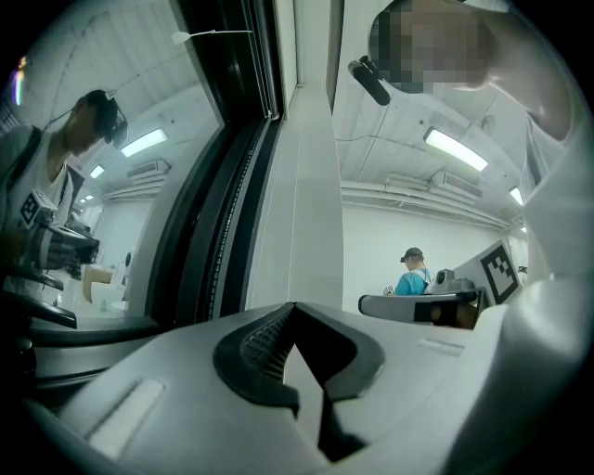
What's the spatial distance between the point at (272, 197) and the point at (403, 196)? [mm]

2176

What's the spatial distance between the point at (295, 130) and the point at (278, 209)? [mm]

349

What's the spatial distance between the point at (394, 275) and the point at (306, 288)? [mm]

2065

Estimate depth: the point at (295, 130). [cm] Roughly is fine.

45

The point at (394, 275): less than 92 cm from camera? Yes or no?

No

